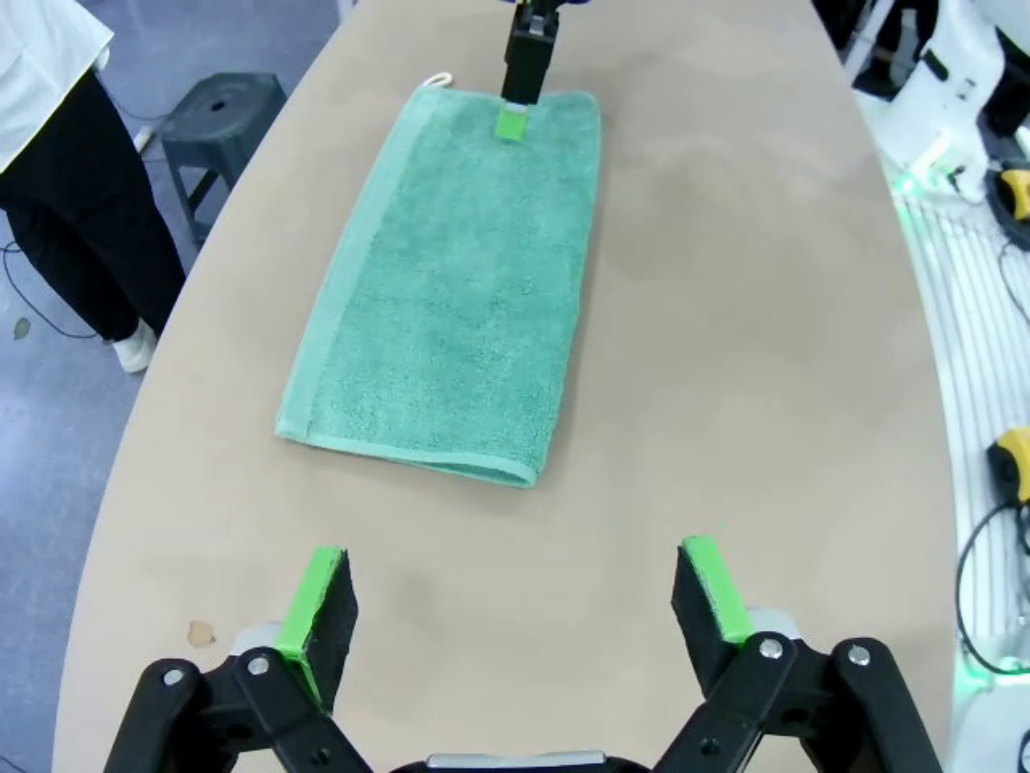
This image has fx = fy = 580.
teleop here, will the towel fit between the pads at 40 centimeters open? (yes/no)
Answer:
yes
